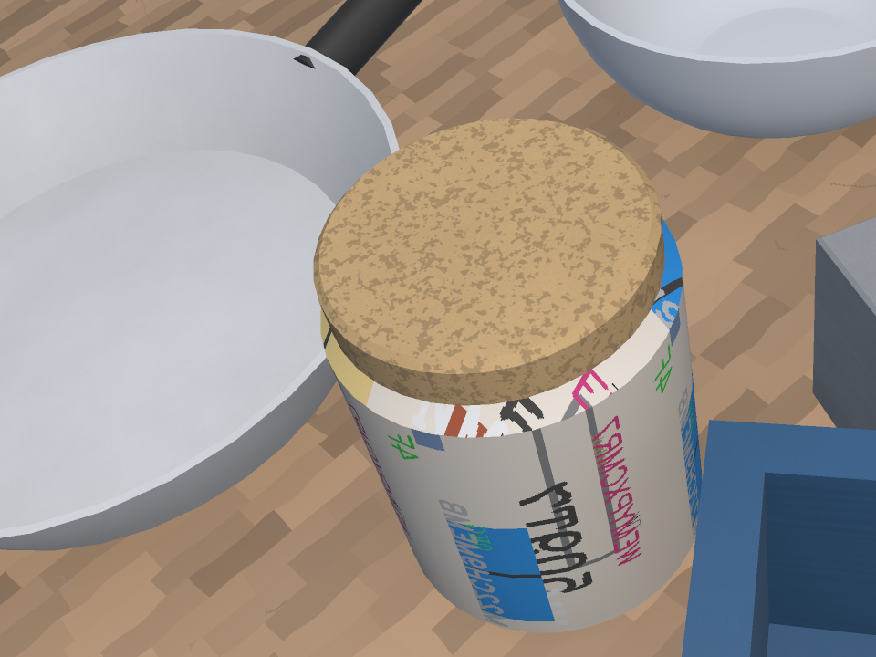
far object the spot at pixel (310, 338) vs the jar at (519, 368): The spot at pixel (310, 338).
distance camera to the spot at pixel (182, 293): 46 centimeters.
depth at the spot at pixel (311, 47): 47 centimeters.
